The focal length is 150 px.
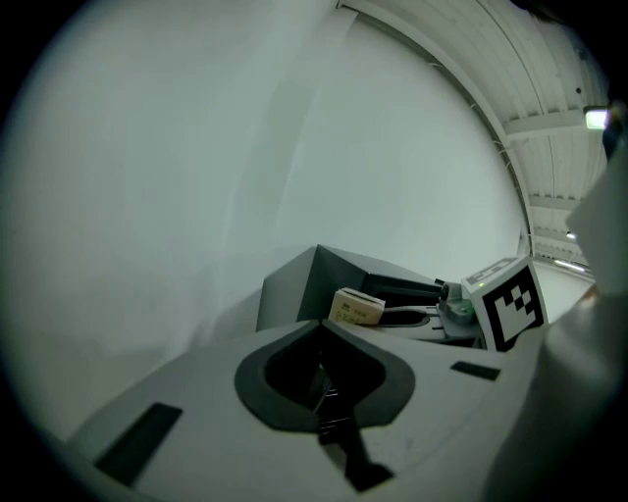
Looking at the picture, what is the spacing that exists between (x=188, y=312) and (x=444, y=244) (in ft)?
4.357

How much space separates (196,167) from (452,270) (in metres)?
1.476

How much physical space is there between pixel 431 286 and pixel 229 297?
63.7 centimetres

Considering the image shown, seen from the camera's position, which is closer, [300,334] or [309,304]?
[300,334]

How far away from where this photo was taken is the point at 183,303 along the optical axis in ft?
1.258

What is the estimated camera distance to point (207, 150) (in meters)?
0.314

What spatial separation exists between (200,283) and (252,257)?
7.76 inches

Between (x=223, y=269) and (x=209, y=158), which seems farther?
(x=223, y=269)

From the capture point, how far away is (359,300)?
152 millimetres

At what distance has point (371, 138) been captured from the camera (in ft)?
1.805

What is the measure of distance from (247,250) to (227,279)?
0.435 ft

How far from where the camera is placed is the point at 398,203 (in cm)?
63.9

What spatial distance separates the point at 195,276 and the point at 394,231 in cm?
82.7

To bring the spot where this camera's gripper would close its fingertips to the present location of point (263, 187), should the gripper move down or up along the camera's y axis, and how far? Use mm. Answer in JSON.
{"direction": "up", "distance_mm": 247}

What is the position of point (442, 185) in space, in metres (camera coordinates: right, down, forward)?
(0.743, -0.369, 0.687)

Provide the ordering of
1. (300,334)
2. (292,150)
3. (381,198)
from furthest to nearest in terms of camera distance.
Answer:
(381,198), (292,150), (300,334)

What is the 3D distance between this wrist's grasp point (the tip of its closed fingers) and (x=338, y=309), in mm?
57

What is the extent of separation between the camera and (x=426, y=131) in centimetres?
60.4

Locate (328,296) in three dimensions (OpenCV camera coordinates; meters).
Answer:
(0.030, 0.132, 0.385)

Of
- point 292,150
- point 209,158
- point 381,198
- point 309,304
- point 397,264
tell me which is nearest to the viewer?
point 209,158

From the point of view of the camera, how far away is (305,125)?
48.0 cm

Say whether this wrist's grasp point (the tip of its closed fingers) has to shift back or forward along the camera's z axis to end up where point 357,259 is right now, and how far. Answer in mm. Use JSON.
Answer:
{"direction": "forward", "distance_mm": 298}

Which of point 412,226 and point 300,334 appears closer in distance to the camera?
point 300,334

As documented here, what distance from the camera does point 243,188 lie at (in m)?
0.425

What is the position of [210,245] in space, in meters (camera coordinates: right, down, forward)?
(-0.332, -0.006, 0.403)

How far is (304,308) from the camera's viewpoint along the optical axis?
1.842 feet

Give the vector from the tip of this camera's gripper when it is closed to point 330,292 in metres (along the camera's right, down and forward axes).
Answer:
(0.026, 0.066, 0.269)
